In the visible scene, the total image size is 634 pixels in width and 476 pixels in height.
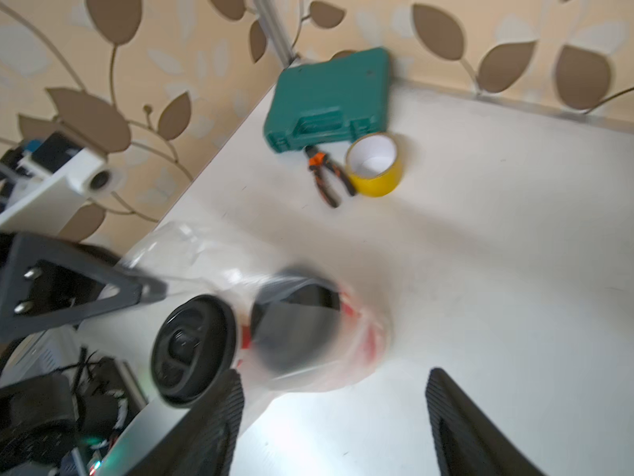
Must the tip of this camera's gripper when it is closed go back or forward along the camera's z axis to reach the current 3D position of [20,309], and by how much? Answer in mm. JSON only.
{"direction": "forward", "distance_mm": 98}

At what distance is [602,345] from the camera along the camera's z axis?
0.273m

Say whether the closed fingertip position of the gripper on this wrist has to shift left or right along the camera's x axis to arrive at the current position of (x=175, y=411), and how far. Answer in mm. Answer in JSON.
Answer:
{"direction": "left", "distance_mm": 125}

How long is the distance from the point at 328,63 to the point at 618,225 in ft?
1.755

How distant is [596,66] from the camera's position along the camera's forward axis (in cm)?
34.1

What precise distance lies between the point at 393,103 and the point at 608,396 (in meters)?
0.497

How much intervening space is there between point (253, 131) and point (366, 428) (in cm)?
58.4

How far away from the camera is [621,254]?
11.71 inches

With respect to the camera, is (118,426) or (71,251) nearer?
(71,251)

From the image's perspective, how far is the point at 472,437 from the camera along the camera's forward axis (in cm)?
6.8

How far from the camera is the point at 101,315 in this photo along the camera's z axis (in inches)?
8.54

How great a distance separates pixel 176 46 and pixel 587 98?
2.433ft

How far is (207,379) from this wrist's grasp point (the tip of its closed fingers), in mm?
161

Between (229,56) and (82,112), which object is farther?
(229,56)

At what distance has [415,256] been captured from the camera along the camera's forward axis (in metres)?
0.385

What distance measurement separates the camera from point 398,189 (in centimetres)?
43.7

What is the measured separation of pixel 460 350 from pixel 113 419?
20.01 inches

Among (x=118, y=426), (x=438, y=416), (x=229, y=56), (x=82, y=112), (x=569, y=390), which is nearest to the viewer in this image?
(x=438, y=416)

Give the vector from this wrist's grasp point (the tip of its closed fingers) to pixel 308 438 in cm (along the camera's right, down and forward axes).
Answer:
(-1.5, 18.8, 24.7)

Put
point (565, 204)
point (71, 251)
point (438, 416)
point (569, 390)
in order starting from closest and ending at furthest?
point (438, 416) < point (71, 251) < point (569, 390) < point (565, 204)

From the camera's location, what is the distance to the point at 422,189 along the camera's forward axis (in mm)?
423

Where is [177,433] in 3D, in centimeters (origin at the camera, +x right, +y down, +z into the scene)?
(-3.6, 4.8, 7.3)

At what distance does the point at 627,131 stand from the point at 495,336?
0.336 meters

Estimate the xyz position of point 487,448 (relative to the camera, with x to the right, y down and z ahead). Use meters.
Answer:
(0.041, 0.048, 0.063)

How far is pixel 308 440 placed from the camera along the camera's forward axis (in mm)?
343

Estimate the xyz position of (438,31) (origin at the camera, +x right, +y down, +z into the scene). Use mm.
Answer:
(210, -333, 443)

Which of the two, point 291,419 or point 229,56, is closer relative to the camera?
point 291,419
